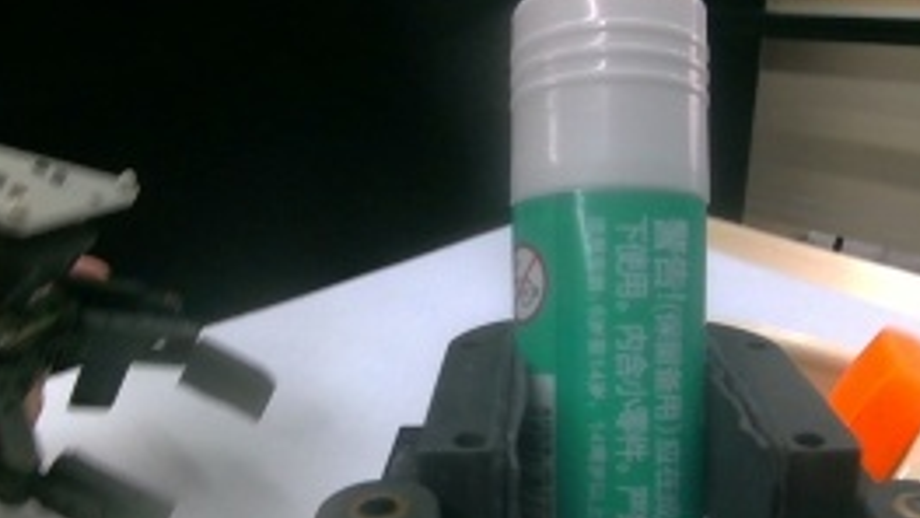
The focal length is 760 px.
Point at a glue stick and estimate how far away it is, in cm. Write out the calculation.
Pixel: (606, 29)
Endpoints: (529, 367), (701, 367)
Size in pixels = 701 - 529 = 172 px
True size ≈ 2.0 cm
Distance = focal length × true size / size in pixels = 760 × 2.0 / 172 = 8.8 cm
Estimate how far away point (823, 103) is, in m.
1.51
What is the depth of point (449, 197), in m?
1.13
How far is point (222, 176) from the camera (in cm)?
93.1
